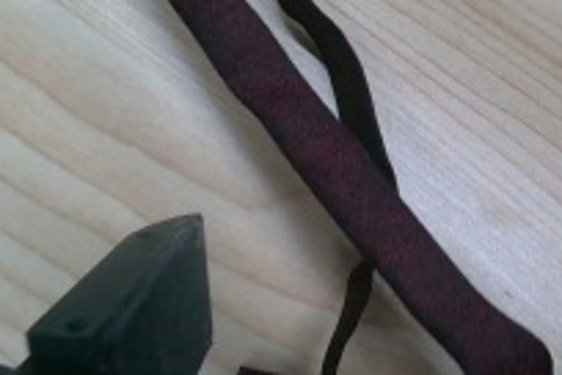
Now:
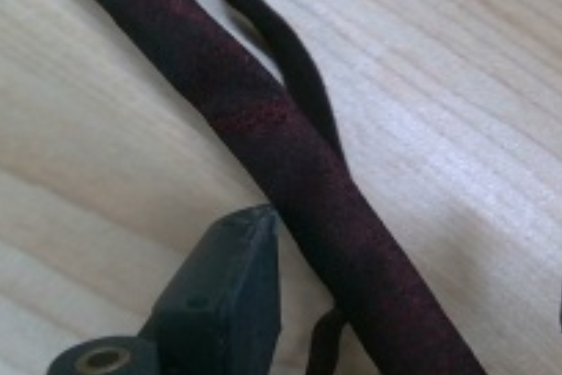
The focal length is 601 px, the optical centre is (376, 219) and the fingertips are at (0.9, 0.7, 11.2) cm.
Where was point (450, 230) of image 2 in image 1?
[467, 202]
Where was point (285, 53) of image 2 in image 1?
[330, 51]
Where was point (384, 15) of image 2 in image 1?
[413, 26]
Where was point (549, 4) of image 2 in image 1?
[548, 24]
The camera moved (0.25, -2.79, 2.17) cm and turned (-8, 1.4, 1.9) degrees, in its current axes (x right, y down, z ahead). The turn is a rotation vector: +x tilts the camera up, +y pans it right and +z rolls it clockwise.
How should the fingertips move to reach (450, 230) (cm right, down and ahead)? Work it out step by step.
Match in image 1: (467, 202)
Lens distortion: small
With the camera's turn undone = (467, 202) rotated by (8, -1.4, -1.9) degrees = (451, 115)
Disparity in y = 115 − 230 = -115 px
Pixels from centre = 115 − 219 = -104 px
Depth = (focal length × move down − pixels from centre × move ahead) ÷ disparity = (601 × (-2.79) − (-104) × 2.17) ÷ (-115) = (-1676.79 − (-225.68)) ÷ (-115) = -1451.11 ÷ (-115) = 12.6 cm
Right of the camera = (x − centre x) × depth ÷ focal length = (450 − 376) × 12.6 ÷ 601 = 1.6 cm
Down from the camera = (y − centre y) × depth ÷ focal length = (230 − 219) × 12.6 ÷ 601 = 0.2 cm
From the fingertips = (right, down, depth) − fingertips = (1.6, 0.2, 12.6) − (0.9, 0.7, 11.2) = (0.7, -0.5, 1.4) cm
Would the fingertips close on that exact spot? maybe
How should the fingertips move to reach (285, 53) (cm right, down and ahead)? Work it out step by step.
Match in image 1: (330, 51)
Lens distortion: small
With the camera's turn undone = (330, 51) rotated by (8, -1.4, -1.9) degrees = (305, -42)
Disparity in y = -42 − 53 = -95 px
Pixels from centre = -42 − 219 = -261 px
Depth = (focal length × move down − pixels from centre × move ahead) ÷ disparity = (601 × (-2.79) − (-261) × 2.17) ÷ (-95) = (-1676.79 − (-566.37)) ÷ (-95) = -1110.42 ÷ (-95) = 11.7 cm
Right of the camera = (x − centre x) × depth ÷ focal length = (285 − 376) × 11.7 ÷ 601 = -1.8 cm
Down from the camera = (y − centre y) × depth ÷ focal length = (53 − 219) × 11.7 ÷ 601 = -3.2 cm
From the fingertips = (right, down, depth) − fingertips = (-1.8, -3.2, 11.7) − (0.9, 0.7, 11.2) = (-2.7, -3.9, 0.5) cm
Would the fingertips close on that exact spot? no
